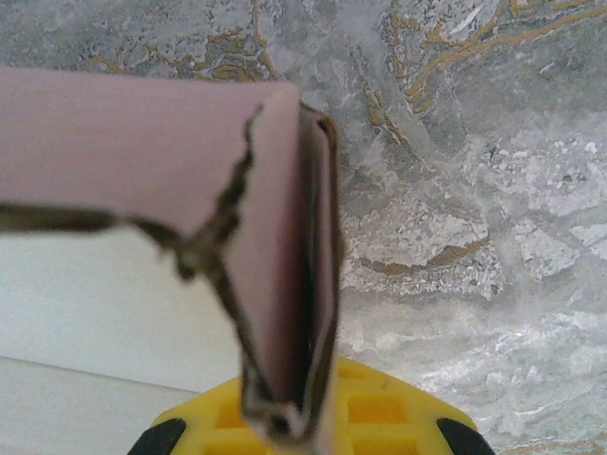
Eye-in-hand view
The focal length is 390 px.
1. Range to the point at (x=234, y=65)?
0.125 m
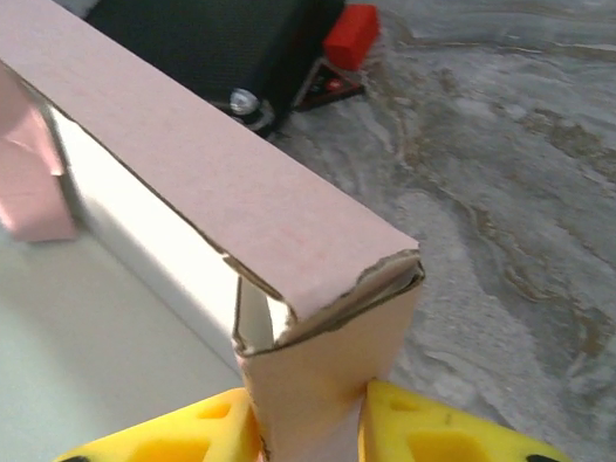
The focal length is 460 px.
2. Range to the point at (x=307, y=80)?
0.446 m
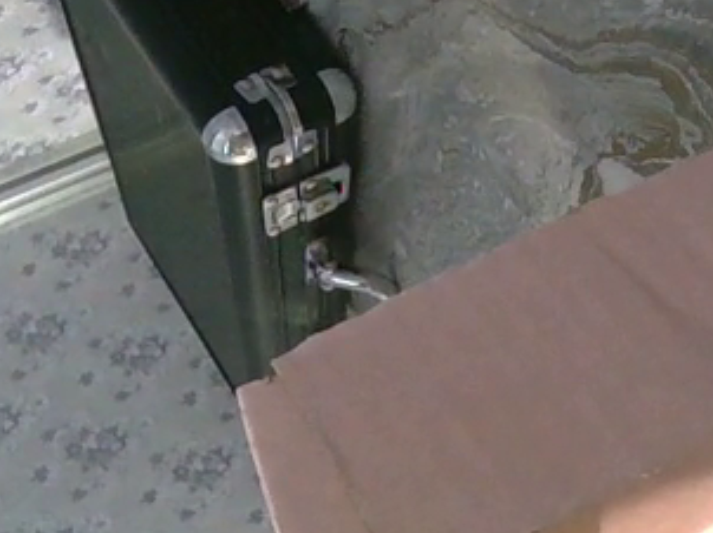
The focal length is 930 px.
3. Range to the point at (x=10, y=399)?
0.792 m
